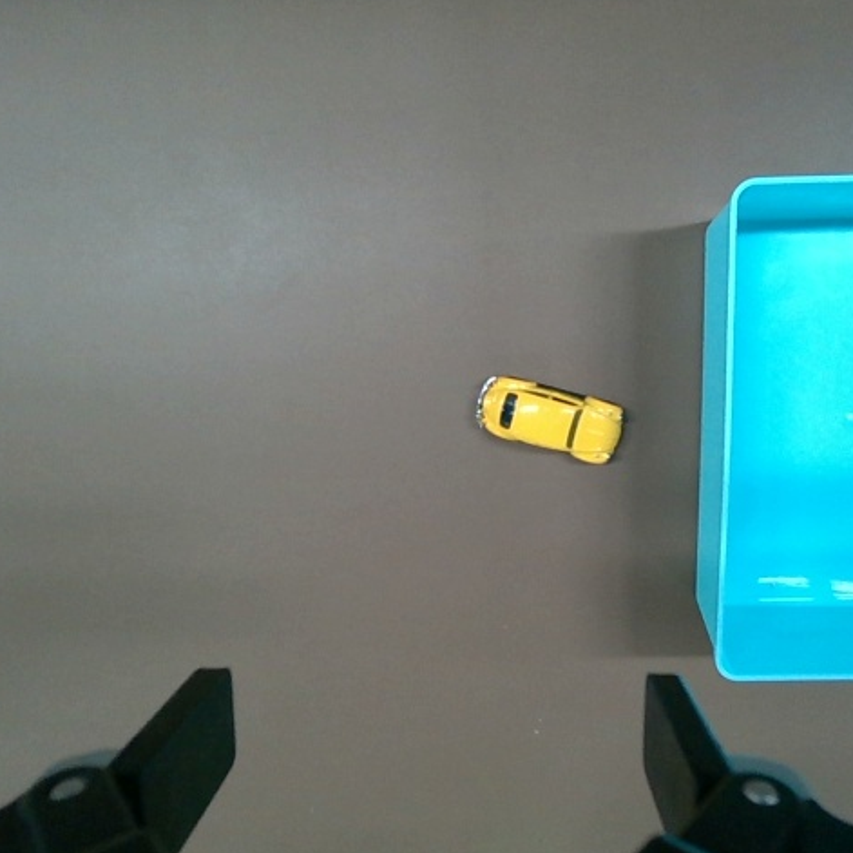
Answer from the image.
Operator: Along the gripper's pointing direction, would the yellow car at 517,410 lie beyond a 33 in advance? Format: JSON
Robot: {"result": false}
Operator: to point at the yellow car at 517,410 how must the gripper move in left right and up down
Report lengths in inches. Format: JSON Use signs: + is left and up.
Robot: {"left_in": -1.3, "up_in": 1.4}
